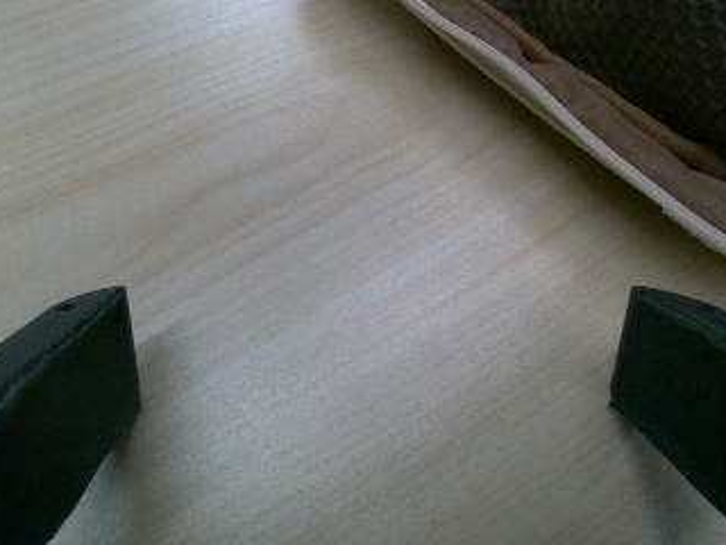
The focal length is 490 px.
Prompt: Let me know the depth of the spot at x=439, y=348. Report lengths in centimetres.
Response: 10.9 centimetres

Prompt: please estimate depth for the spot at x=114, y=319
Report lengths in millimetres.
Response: 75 millimetres

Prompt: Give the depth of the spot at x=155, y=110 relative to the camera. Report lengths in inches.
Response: 5.3 inches

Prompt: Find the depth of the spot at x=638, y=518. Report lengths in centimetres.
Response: 9.7 centimetres

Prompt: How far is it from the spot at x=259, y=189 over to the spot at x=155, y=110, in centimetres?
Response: 4.1 centimetres

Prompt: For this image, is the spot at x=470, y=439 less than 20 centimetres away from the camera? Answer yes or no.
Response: Yes

